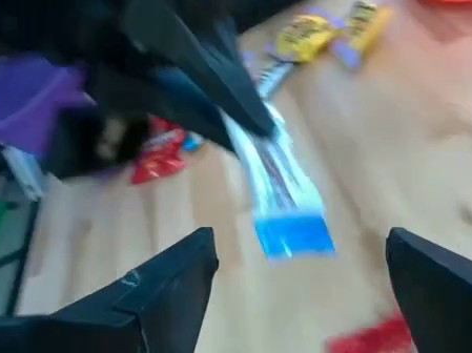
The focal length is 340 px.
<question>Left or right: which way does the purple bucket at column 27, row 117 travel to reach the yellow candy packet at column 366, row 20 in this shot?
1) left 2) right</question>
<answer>2</answer>
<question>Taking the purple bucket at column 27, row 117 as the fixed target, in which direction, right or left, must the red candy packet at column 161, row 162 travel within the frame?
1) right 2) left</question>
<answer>2</answer>
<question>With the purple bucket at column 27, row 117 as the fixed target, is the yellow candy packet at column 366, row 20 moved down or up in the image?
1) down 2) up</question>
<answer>1</answer>
